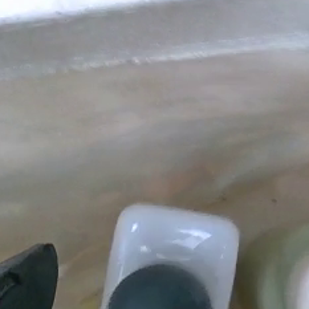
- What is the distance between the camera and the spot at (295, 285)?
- 19.3 centimetres
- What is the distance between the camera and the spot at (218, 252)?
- 17.9 centimetres
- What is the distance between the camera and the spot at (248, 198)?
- 34.3 centimetres
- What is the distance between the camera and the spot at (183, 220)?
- 18.4 centimetres
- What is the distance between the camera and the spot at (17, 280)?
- 12.6 centimetres
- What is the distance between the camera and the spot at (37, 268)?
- 14.0 centimetres
